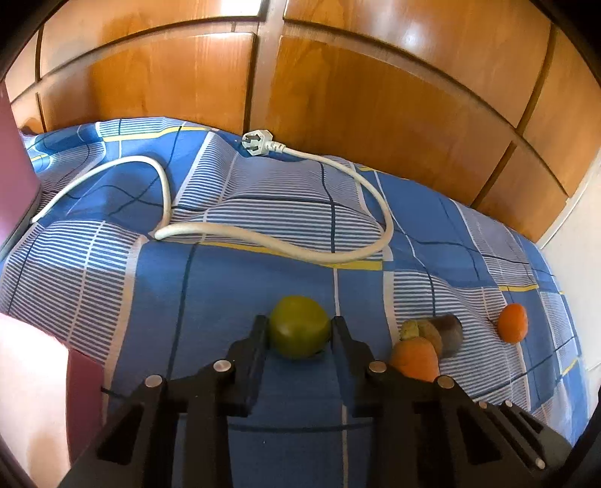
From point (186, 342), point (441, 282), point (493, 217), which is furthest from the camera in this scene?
point (493, 217)

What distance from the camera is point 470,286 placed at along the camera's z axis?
0.593 ft

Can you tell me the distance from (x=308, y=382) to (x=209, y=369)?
0.058 meters

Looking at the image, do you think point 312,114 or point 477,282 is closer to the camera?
point 477,282

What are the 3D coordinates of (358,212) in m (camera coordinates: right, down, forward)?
(0.052, -0.042, 0.191)

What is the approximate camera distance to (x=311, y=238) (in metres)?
0.159

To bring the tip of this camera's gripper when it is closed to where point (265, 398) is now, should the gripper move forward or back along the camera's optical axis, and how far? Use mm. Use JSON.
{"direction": "back", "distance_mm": 29}

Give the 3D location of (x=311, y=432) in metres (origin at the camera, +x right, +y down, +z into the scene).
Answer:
(0.007, 0.087, 0.095)

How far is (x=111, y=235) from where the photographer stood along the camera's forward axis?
114mm

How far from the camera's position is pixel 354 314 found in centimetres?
14.1

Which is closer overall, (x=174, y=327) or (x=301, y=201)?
(x=174, y=327)

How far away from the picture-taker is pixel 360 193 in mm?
215

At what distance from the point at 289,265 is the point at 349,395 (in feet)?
0.305

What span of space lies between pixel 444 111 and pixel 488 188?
0.589 ft

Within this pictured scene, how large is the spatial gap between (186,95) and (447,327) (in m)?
0.333

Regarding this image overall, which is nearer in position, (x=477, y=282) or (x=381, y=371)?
(x=381, y=371)

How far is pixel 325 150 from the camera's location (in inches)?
10.39

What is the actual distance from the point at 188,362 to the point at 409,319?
14.5 centimetres

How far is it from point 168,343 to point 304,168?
0.188 meters

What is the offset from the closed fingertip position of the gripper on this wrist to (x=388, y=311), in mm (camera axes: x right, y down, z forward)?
(63, -1, 17)

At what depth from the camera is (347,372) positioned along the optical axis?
0.257 ft

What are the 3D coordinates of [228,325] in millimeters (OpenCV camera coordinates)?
(-38, 34, 118)

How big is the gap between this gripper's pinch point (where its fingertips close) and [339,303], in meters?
0.030

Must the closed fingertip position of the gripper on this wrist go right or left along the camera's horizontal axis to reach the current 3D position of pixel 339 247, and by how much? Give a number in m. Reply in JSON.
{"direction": "right", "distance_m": 0.030}

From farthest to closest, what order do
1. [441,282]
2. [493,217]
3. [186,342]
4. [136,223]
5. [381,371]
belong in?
[493,217], [441,282], [136,223], [186,342], [381,371]

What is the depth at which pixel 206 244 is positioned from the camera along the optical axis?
137 mm

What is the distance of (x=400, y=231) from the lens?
200mm
